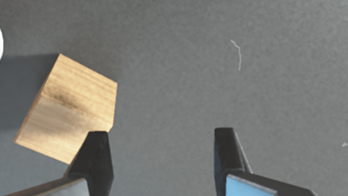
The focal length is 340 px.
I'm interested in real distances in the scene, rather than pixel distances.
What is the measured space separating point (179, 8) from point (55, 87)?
0.242 feet

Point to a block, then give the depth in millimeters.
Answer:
(67, 110), 154 millimeters

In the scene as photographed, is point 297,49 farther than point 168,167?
No

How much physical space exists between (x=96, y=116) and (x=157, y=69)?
0.051 meters

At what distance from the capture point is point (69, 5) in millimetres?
173

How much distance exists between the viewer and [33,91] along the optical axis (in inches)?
7.70

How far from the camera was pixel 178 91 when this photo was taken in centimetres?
20.4

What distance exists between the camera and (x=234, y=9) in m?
0.181

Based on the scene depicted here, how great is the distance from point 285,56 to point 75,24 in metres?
0.119

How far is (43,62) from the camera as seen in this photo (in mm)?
187

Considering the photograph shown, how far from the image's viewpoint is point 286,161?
24.2 cm

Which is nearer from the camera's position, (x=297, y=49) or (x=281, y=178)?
(x=297, y=49)

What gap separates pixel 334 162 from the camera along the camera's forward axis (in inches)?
9.73

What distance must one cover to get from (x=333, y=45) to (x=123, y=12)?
12.3cm

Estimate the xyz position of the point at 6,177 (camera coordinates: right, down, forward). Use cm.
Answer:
(-10.8, 5.1, 22.5)

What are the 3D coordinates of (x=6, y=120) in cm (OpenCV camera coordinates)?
(-9.8, 1.3, 20.4)

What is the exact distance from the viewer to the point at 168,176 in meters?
0.238
